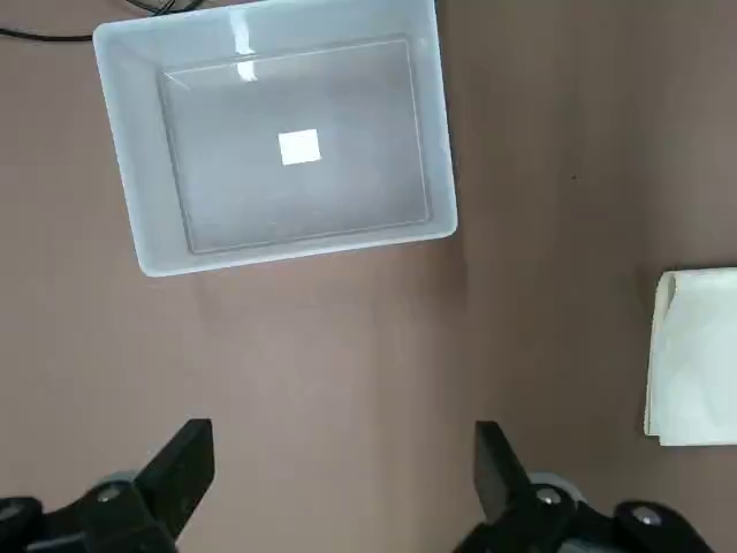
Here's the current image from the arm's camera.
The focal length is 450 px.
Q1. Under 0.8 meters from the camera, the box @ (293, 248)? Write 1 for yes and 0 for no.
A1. 1

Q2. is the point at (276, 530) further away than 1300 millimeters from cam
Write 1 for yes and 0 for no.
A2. 0

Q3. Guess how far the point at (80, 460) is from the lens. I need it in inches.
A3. 22.7 inches.

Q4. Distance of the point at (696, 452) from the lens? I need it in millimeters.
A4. 577 millimeters.

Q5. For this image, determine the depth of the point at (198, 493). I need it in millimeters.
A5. 129 millimeters.

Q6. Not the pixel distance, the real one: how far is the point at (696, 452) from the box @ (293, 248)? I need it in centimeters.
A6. 57.7 centimeters.

